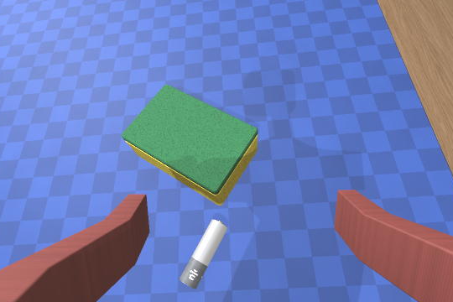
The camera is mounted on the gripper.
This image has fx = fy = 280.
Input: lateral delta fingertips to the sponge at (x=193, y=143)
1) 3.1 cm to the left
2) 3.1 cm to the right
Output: 1
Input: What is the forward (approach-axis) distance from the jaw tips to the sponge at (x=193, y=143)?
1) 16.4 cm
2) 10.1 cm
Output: 2
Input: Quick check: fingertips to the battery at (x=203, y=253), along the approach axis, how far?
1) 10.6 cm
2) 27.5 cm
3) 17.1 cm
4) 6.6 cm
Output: 4
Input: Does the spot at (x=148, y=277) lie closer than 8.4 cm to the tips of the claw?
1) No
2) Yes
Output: 1
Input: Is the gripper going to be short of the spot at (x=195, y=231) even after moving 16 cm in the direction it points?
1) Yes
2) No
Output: 2
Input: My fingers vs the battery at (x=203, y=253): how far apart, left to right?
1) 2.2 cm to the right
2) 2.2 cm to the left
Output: 2
